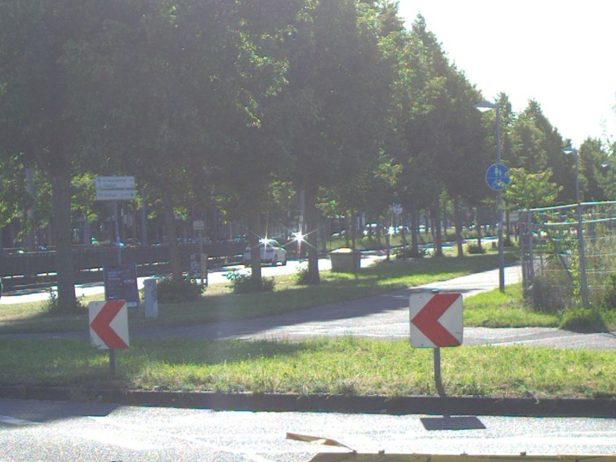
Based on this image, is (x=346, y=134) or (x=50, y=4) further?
(x=346, y=134)

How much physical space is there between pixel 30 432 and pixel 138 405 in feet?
10.1

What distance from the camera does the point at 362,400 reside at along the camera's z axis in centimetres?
1887

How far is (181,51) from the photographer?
41547 millimetres

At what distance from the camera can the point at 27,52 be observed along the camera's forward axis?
4038 cm

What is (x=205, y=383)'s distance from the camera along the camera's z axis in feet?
66.9

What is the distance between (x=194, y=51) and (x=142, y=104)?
61.8 inches

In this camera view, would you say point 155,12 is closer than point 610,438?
No

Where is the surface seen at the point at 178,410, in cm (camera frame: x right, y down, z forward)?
(-123, 170, 1960)

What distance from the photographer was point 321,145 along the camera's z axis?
204ft

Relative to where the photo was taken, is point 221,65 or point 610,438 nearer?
point 610,438

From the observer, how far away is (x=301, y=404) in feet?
63.0

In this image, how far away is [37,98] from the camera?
42.0 m

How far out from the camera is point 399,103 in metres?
64.2

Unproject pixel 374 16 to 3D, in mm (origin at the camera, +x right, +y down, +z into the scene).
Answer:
(2065, -6620, 64190)

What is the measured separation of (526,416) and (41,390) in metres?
5.67

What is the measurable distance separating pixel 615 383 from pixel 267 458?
4899mm

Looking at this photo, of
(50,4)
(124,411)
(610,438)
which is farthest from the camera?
(50,4)

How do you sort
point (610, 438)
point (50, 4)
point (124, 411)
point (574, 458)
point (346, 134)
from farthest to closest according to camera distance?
point (346, 134) > point (50, 4) > point (124, 411) > point (610, 438) > point (574, 458)

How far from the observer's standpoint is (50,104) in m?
42.9

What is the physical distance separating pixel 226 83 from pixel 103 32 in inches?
140

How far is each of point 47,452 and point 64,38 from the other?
2601 centimetres

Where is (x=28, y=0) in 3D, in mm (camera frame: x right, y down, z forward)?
(-5500, -4494, 40504)
